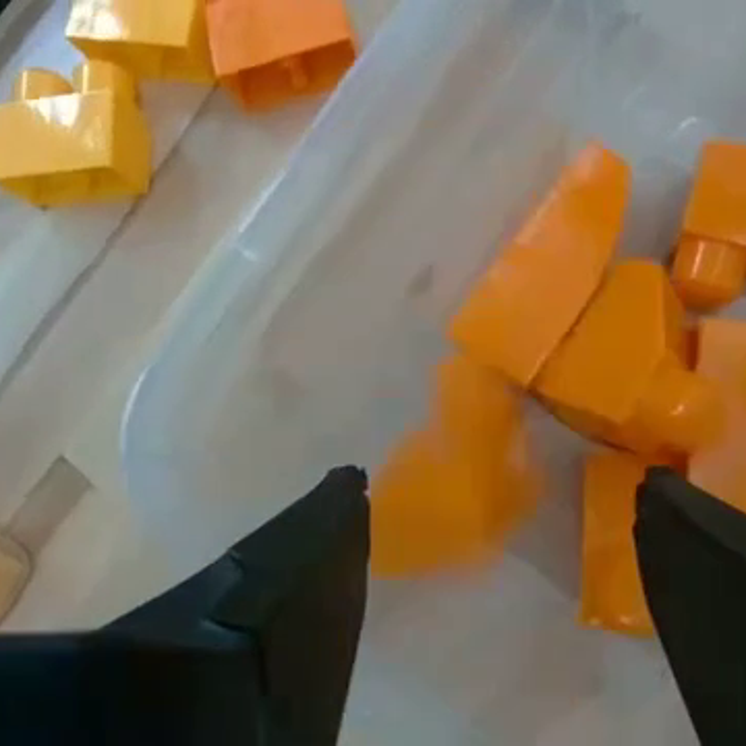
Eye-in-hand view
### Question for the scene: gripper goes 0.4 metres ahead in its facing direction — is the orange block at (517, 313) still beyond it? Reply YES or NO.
NO

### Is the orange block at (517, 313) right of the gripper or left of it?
right

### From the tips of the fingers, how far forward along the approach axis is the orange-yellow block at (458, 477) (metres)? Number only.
0.114

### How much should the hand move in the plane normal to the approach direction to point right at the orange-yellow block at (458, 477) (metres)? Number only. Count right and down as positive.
(-0.005, 0.058)

